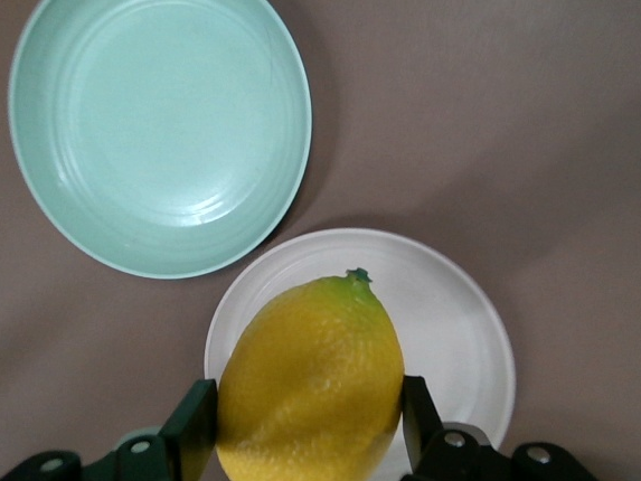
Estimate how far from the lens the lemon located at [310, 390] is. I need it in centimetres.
approximately 12.4 centimetres
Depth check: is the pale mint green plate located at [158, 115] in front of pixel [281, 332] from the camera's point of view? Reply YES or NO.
NO
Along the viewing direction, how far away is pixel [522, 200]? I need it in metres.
approximately 0.245 metres
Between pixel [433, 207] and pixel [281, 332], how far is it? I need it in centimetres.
approximately 15.2 centimetres
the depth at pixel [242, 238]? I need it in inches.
approximately 10.2 inches
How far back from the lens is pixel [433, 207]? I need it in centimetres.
approximately 25.6 centimetres
